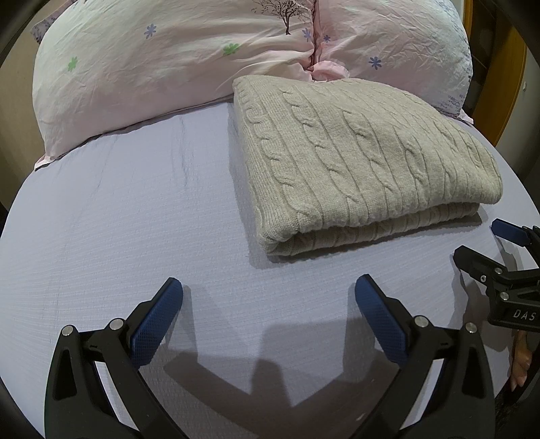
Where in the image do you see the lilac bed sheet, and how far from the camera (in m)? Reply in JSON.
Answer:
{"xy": [118, 220], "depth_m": 0.124}

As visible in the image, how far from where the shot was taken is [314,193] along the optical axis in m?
0.095

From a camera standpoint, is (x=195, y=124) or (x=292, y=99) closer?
(x=292, y=99)

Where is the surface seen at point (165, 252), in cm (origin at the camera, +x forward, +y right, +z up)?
(11.1, -6.1, -1.8)

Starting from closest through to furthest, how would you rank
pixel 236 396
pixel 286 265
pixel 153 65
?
pixel 236 396 < pixel 286 265 < pixel 153 65

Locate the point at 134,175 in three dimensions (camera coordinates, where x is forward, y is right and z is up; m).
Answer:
(0.152, -0.119, 0.041)

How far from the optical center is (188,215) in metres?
0.126

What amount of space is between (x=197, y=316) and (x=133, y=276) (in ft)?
0.160

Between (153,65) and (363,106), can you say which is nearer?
(363,106)

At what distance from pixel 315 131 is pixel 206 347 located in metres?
0.126

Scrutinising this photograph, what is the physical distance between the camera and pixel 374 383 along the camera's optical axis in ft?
0.225

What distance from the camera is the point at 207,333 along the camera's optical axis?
8.6 cm

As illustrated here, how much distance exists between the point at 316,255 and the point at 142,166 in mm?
163

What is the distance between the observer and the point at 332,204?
0.092 m

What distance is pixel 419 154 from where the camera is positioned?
100mm

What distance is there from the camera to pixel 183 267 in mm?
106

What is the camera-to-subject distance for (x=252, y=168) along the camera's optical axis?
0.109 metres

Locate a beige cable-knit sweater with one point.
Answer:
(357, 158)
